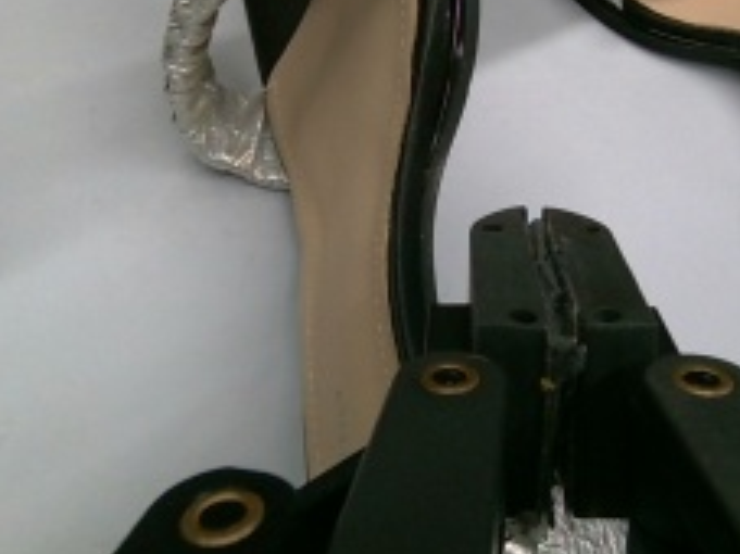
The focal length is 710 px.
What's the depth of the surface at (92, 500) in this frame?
164 millimeters
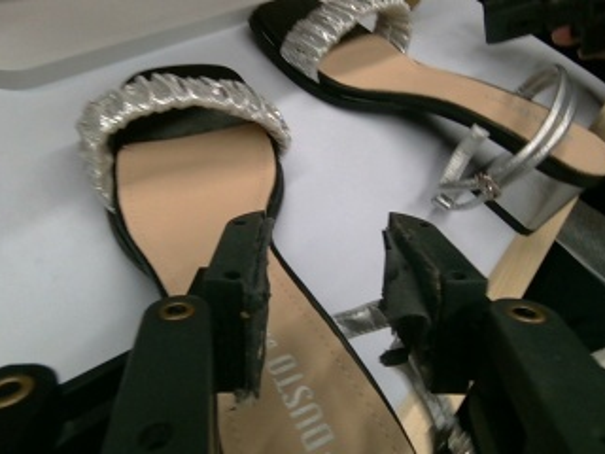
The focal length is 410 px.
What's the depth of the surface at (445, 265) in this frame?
81 millimeters
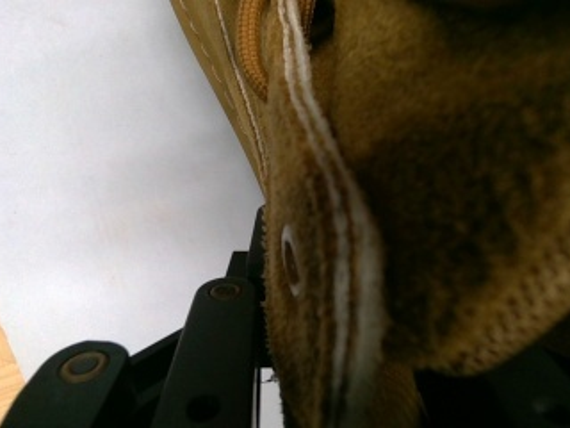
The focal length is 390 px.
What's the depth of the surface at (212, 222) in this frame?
183 millimeters
